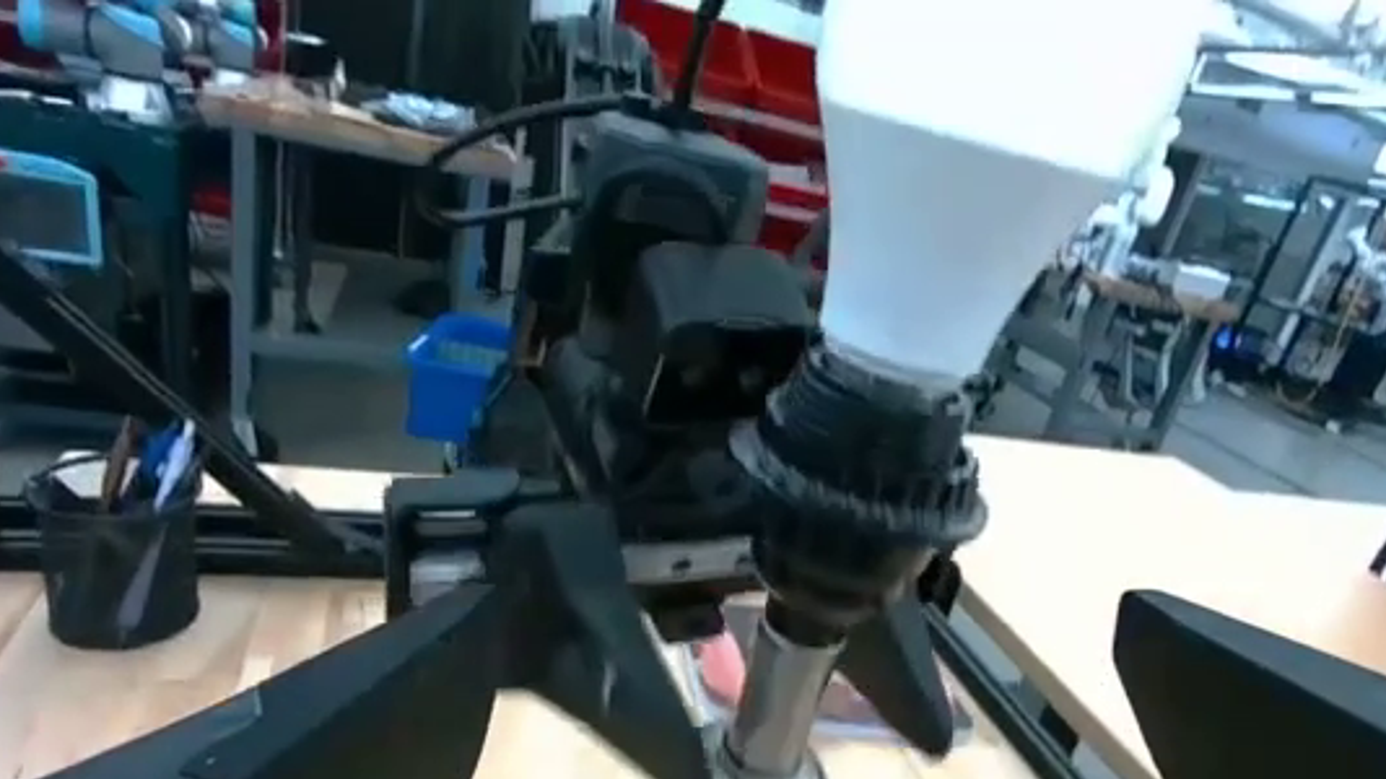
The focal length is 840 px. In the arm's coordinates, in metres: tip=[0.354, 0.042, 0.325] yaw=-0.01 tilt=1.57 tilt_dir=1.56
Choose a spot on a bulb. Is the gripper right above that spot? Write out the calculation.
Bulb: at (997, 102)
Where the gripper would land: below the image
Error right in the image ~ 0.018 m
Error up in the image ~ 0.037 m
Image right, in the arm's axes = (cos(yaw), sin(yaw)) = (cos(-0.01), sin(-0.01)) = (1.000, -0.010)
Image up, in the arm's axes = (-sin(yaw), cos(yaw)) = (0.010, 1.000)
Move = error right * image right + error up * image up = 0.018 * (1.000, -0.010) + 0.037 * (0.010, 1.000) = (0.018, 0.037) m
Goal = tip + move = (0.354, 0.042) + (0.018, 0.037) = (0.372, 0.079) m
Length of the move = sqrt(0.018**2 + 0.037**2) = 0.041 m
Lined up (within 0.02 m)? 0.041 >= 0.02, so no
